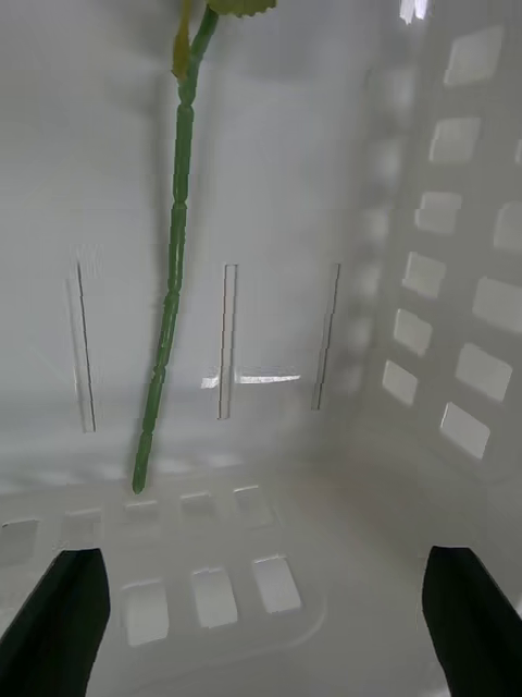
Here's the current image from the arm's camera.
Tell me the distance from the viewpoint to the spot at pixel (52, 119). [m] 0.136 metres
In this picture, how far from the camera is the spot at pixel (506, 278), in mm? 142 millimetres
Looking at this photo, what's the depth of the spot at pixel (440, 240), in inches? 6.4 inches
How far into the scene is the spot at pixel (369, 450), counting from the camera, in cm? 20.5 centimetres
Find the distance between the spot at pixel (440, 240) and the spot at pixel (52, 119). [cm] 14.2 centimetres
